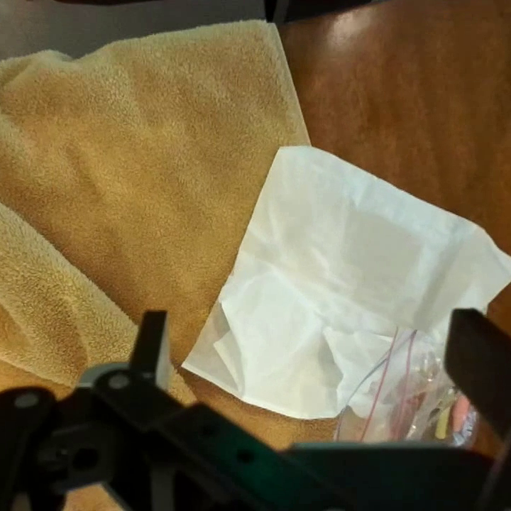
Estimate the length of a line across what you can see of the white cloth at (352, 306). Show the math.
Real span ≈ 18.5 cm
Opposite edges: (299, 418), (408, 193)
Span in pixels = √((408 - 299)² + (418 - 193)²) = 250 px
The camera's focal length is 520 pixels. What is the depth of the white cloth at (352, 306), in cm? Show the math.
Depth = focal length · real span / span in pixels = 520 · 18.5 / 250 = 38.5 cm
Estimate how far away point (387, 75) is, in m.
0.386
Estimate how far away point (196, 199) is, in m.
0.406
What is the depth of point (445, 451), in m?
0.096
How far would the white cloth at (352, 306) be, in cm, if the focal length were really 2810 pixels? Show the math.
Depth = focal length · real span / span in pixels = 2810 · 18.5 / 250 = 207.9 cm
